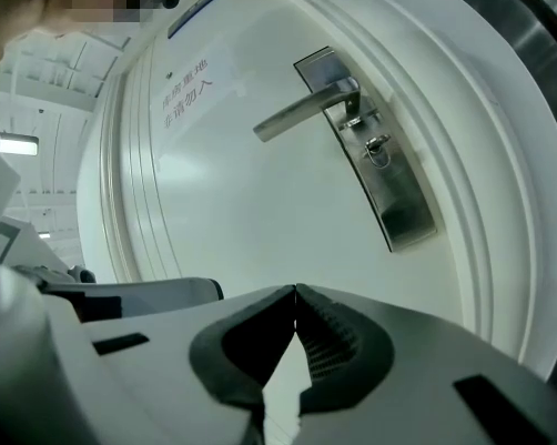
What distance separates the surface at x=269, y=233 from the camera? About 26.5 cm.
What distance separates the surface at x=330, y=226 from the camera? About 22.4 cm.
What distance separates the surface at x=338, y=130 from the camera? About 19.6 cm.
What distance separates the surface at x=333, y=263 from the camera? About 22.7 cm.
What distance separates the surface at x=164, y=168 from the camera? About 37.5 cm.
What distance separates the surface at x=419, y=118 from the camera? About 13.1 cm.
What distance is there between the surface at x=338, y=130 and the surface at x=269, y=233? About 18.4 cm.
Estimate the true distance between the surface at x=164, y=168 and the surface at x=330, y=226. About 41.7 cm.
